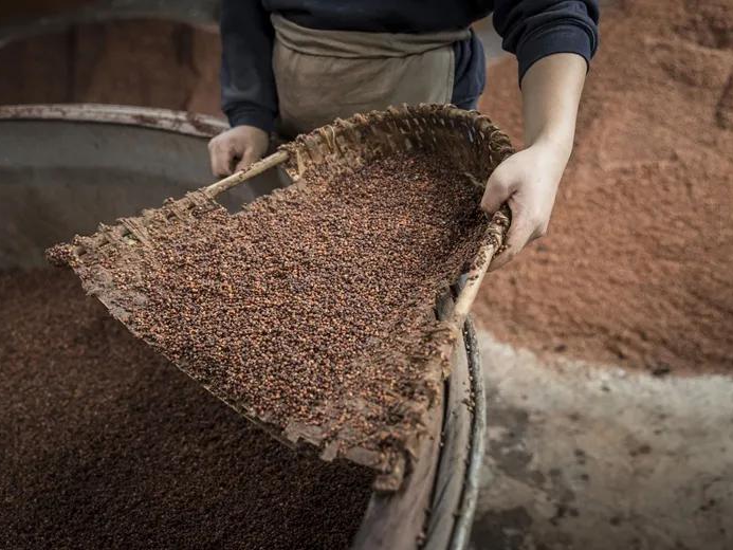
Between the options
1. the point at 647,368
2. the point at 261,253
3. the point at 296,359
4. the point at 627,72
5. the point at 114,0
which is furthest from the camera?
the point at 114,0

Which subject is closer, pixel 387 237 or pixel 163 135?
pixel 387 237

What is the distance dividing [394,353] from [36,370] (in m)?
1.04

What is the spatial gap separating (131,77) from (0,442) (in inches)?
71.9

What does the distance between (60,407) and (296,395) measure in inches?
31.5

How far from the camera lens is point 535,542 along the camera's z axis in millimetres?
1470

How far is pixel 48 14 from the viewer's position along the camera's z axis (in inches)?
113

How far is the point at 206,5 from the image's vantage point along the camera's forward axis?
9.47ft

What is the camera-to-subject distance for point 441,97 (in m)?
1.37

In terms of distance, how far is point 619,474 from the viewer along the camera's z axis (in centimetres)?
157

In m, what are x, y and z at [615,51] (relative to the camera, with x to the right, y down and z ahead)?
(0.78, -0.71, 2.17)

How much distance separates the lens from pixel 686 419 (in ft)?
5.41

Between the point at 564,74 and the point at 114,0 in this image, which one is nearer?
the point at 564,74

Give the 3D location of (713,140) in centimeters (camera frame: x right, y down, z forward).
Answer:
(98, -38, 194)

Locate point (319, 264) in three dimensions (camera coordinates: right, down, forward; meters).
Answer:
(-0.07, -0.01, 1.02)

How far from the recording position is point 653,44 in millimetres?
2141

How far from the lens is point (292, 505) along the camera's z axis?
42.9 inches

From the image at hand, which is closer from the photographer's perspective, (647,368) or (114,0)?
(647,368)

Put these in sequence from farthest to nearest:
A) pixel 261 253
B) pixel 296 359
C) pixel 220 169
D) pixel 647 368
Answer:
pixel 647 368, pixel 220 169, pixel 261 253, pixel 296 359

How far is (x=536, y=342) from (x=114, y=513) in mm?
1149

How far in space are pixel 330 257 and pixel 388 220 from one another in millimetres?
132

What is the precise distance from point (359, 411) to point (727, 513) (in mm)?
1082

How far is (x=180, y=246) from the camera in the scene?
106 centimetres
